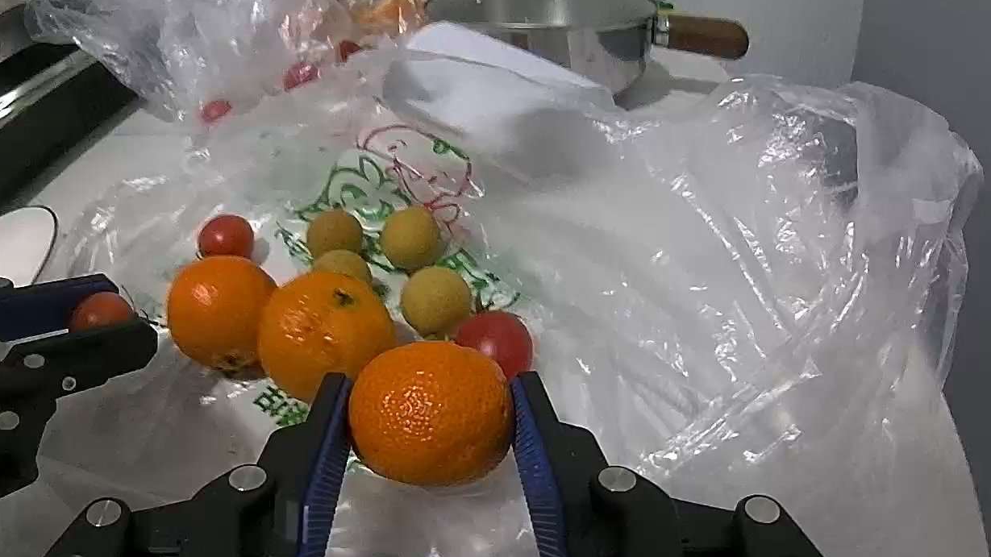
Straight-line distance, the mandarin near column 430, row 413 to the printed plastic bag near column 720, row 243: nine centimetres.
